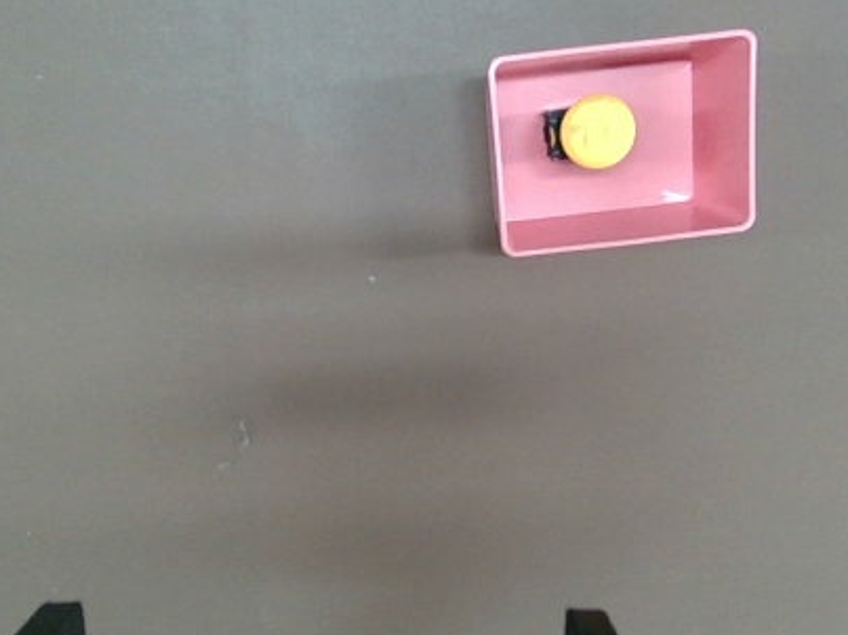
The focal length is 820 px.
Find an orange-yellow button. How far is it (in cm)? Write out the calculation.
Position in the image: (598, 131)
Endpoints: (560, 132), (634, 132)
Span in pixels = 634 - 560 = 74 px
Real span ~ 3.8 cm
Distance from the camera = focal length * real span / span in pixels = 820 * 3.8 / 74 = 42.1 cm
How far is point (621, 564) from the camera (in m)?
0.589
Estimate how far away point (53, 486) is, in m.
0.562
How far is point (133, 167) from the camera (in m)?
0.507
